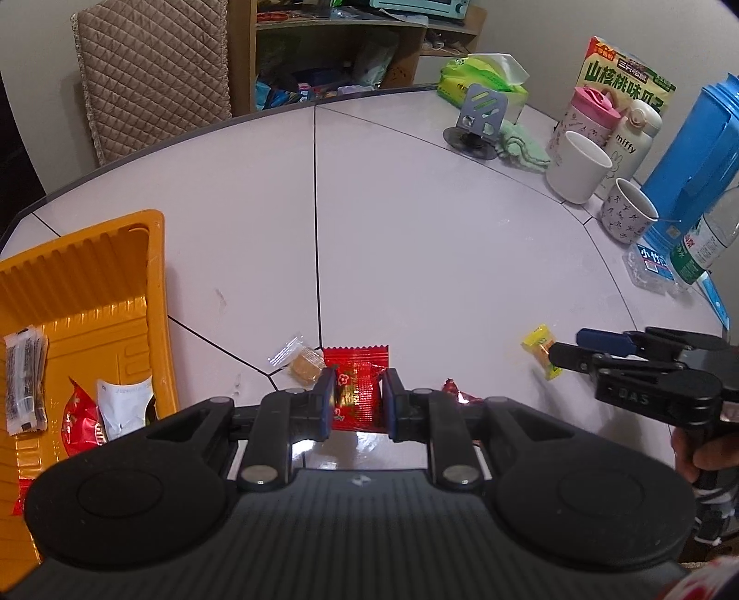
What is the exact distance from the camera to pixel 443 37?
1048mm

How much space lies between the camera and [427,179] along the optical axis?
39.7cm

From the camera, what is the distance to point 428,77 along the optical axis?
108.3cm

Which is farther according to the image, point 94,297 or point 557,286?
point 557,286

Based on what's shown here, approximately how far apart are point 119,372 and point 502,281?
0.350 metres

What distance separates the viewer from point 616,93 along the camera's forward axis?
0.428 meters

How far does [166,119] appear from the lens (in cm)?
79.7

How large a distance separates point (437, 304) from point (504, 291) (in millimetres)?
77

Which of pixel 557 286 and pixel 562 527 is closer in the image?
pixel 562 527

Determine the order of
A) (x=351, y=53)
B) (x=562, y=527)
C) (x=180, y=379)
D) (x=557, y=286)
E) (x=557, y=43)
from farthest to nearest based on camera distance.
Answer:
1. (x=351, y=53)
2. (x=557, y=43)
3. (x=557, y=286)
4. (x=180, y=379)
5. (x=562, y=527)

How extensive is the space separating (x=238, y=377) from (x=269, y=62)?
1231 mm

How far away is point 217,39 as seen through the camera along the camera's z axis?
0.706 metres

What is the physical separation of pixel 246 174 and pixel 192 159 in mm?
83

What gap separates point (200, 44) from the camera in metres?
0.691

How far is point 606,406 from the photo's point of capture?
0.840 ft

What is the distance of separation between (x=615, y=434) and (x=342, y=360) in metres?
0.283

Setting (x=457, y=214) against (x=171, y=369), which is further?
(x=457, y=214)

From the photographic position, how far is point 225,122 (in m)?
0.420

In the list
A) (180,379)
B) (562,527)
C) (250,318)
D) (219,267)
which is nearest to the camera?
(562,527)

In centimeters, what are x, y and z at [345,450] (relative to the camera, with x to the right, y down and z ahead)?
(-1.0, 10.7, 21.4)

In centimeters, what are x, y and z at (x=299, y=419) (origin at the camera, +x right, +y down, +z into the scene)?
(-1.8, 3.8, 9.6)

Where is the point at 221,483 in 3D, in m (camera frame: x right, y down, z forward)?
(-0.026, 0.036, 0.054)

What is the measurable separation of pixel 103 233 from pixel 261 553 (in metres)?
0.253
